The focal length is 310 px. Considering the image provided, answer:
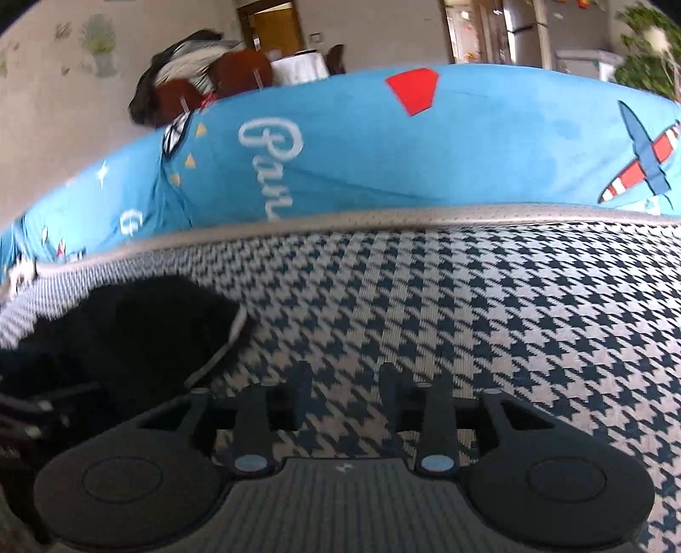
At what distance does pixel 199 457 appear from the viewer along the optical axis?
5.4 cm

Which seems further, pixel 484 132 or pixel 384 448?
pixel 484 132

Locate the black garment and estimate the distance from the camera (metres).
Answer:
(141, 335), 0.202 metres

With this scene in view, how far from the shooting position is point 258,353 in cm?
22.3

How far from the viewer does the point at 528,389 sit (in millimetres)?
158

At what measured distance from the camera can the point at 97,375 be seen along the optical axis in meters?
0.18

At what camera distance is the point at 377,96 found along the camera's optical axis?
29.5 cm

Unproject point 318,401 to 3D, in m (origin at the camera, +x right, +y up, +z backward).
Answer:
(-0.015, -0.065, -0.186)

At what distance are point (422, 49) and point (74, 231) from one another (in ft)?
12.96

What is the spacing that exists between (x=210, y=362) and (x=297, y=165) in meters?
0.24

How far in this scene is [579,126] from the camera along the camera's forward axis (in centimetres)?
24.3

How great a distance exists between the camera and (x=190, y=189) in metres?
0.39

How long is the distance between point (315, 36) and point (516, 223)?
163.42 inches

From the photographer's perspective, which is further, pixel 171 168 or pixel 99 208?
pixel 99 208

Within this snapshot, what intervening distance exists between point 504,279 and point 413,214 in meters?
0.13

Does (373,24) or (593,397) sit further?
(373,24)

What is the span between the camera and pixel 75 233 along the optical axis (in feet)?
1.60

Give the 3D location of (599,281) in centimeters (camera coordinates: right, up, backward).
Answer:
(21.2, 1.2, -19.9)
